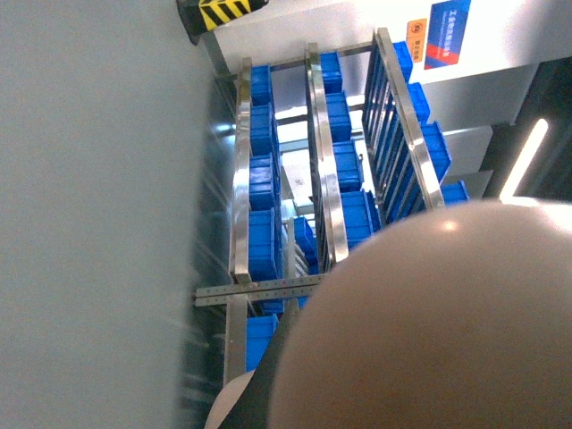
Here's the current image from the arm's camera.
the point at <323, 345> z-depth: 6.8 centimeters
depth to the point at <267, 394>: 8.3 centimeters
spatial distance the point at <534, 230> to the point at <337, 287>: 3.8 centimeters
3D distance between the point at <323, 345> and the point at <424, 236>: 2.9 centimeters
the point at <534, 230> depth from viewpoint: 6.5 centimeters
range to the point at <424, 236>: 7.0 centimeters
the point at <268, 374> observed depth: 8.8 centimeters
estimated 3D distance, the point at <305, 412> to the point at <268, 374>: 2.4 centimeters
